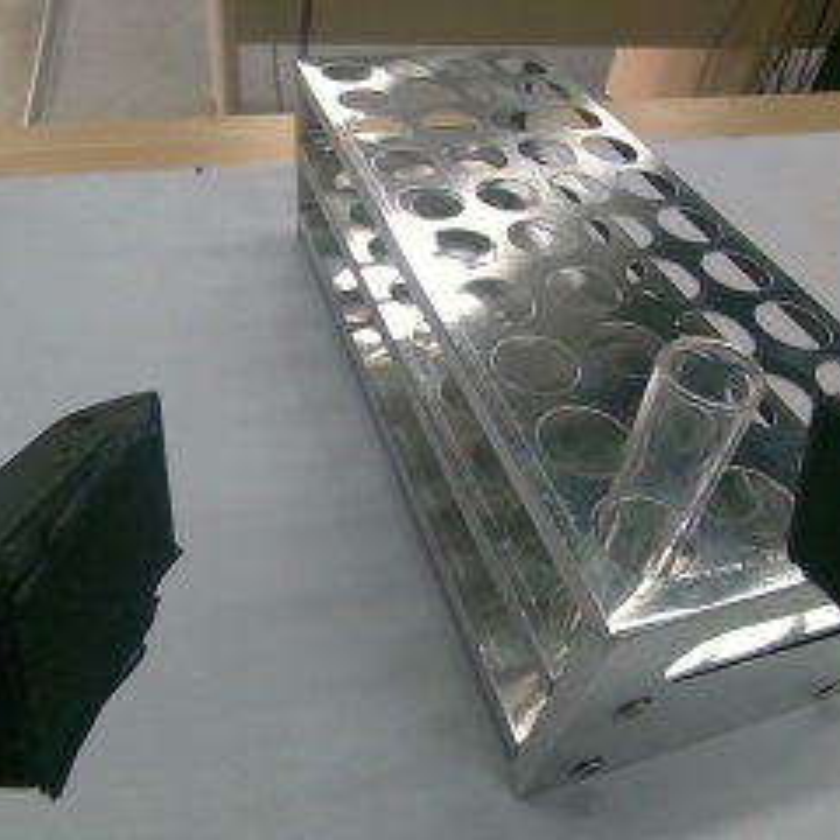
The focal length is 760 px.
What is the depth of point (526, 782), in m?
0.166
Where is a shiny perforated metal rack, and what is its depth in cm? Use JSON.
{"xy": [523, 253], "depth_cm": 19.7}
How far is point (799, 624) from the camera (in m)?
0.153
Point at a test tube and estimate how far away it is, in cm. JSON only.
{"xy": [705, 393], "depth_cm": 11.8}
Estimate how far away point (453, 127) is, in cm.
24.8
